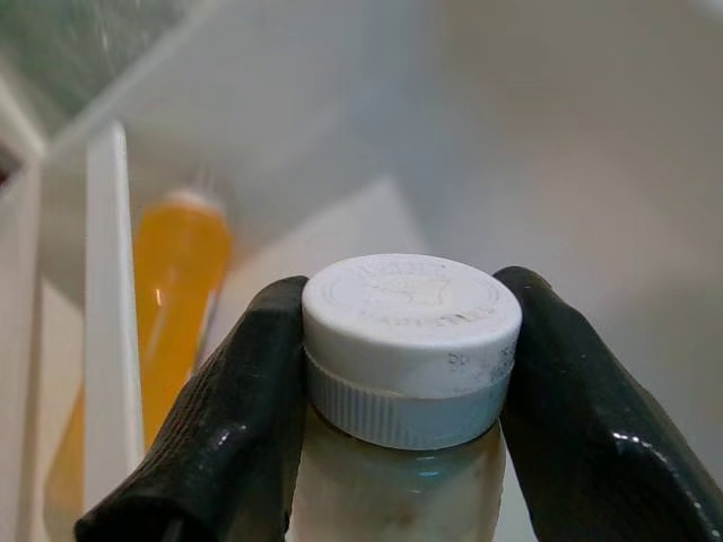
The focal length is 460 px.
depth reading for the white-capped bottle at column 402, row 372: 2.5 in
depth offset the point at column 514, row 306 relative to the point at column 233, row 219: -7.8 in
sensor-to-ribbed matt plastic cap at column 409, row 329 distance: 2.7 in
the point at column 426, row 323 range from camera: 2.7 in
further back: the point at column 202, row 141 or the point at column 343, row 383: the point at column 202, row 141
